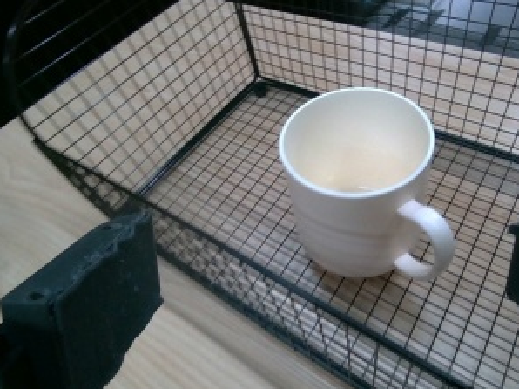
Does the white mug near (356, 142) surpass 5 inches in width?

no

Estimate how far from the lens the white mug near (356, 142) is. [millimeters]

Depth: 246 millimeters.

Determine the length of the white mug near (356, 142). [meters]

I'd put the white mug near (356, 142) at 0.111 meters.

